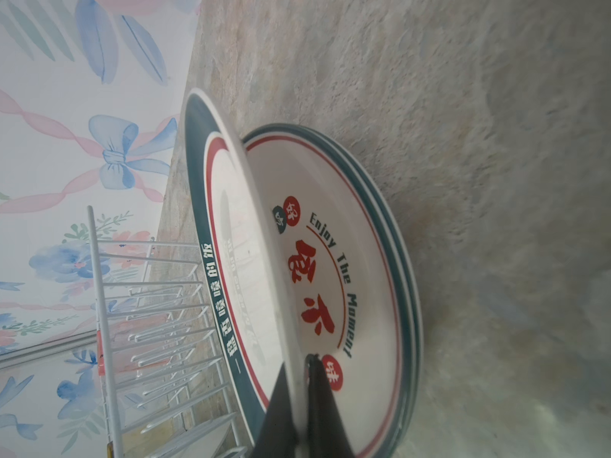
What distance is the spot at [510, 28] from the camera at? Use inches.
about 3.5 in
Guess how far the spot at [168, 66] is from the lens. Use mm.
about 354 mm
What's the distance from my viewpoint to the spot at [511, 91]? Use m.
about 0.091 m
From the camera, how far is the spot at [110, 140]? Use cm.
about 39.6 cm
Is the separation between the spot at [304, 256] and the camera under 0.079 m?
no
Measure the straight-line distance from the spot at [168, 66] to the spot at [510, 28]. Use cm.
about 40.0 cm
